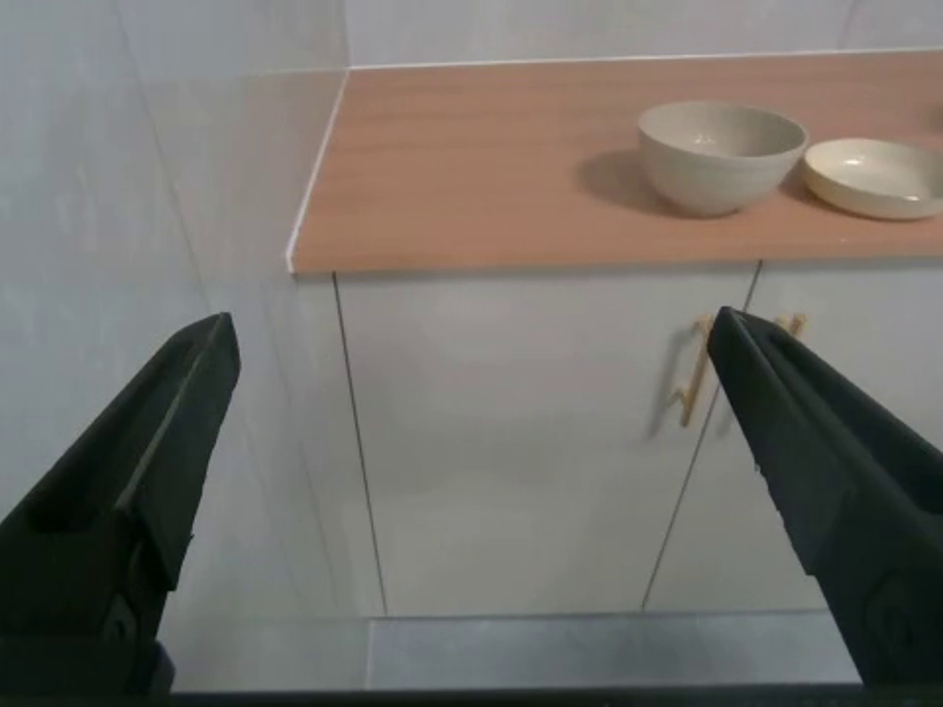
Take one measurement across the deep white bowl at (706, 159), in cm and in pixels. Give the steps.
Physical size: about 13.0 cm
Opposite edges: (643, 159), (798, 159)
Apparent size = 798 - 643 = 155 px
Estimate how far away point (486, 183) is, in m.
0.65
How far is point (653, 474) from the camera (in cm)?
78.5
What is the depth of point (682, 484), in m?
0.79
